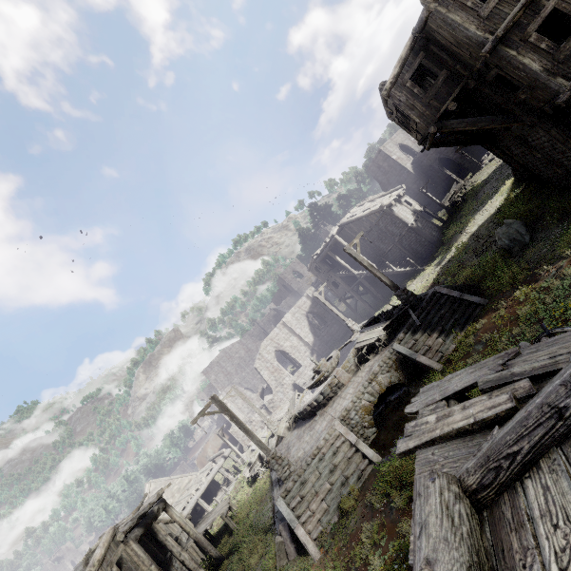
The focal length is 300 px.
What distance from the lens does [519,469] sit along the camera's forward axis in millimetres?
2457

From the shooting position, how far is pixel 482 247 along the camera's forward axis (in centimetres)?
1968

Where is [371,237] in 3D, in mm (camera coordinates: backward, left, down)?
(-33230, -9431, -5211)

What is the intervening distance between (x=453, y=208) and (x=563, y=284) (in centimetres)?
2652

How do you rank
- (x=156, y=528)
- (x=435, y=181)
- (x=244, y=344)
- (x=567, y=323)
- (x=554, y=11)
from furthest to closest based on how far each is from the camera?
(x=244, y=344) → (x=435, y=181) → (x=156, y=528) → (x=554, y=11) → (x=567, y=323)

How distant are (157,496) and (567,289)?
19.3 m

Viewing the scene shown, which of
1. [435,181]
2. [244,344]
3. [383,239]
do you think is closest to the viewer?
[383,239]

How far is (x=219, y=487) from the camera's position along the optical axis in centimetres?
3195

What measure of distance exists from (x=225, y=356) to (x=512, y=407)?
187 ft

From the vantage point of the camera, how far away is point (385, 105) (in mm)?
15394

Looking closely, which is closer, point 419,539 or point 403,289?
point 419,539

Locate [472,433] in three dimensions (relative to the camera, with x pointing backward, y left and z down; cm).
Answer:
(-424, -256, 202)

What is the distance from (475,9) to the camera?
10002mm

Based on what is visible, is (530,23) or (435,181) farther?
(435,181)

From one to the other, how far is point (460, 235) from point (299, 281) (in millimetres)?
44191

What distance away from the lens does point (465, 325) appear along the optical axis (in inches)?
525

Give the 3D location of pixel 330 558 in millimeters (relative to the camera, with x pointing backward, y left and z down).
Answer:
(-9782, -1411, 8593)

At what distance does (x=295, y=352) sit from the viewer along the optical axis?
39667 millimetres

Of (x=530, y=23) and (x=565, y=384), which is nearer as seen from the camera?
(x=565, y=384)

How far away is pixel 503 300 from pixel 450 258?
503 inches

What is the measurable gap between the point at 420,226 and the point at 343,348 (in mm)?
16343

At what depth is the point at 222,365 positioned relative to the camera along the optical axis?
57.7m

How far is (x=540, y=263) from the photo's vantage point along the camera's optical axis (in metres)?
11.8
